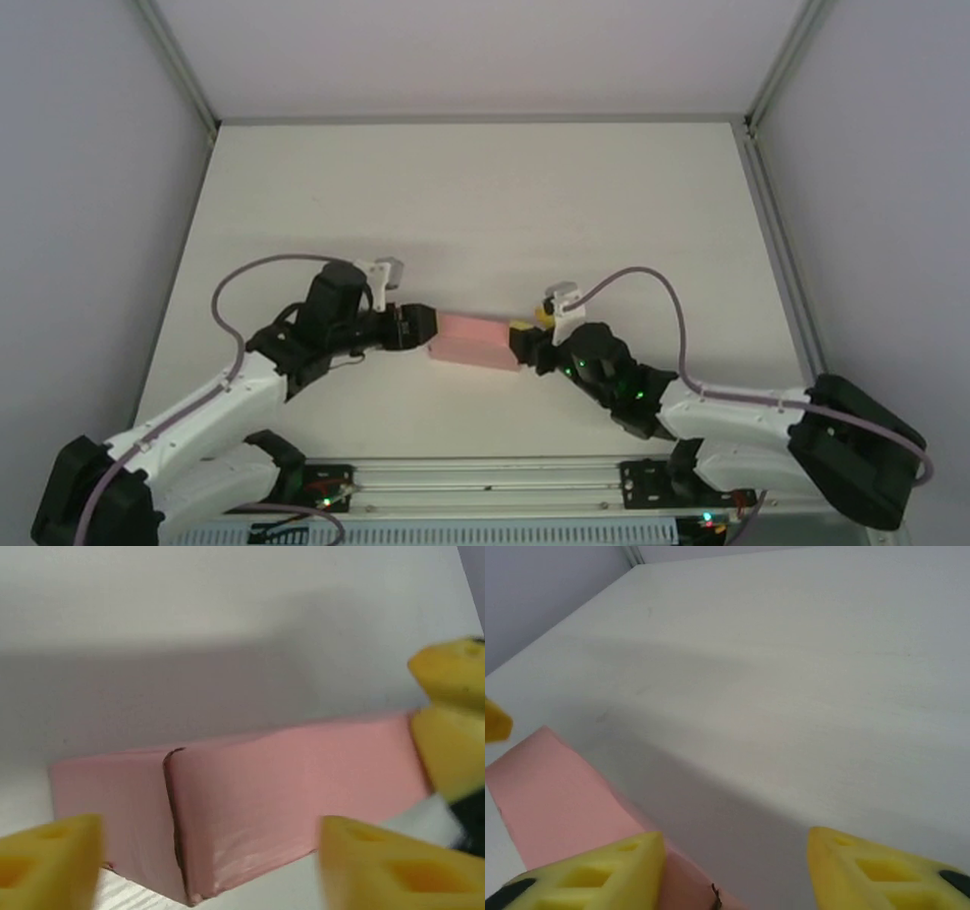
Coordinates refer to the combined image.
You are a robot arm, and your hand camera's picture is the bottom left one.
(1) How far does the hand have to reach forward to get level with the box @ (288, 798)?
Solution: 0.9 inches
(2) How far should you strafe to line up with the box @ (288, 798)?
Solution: right: 0.9 inches
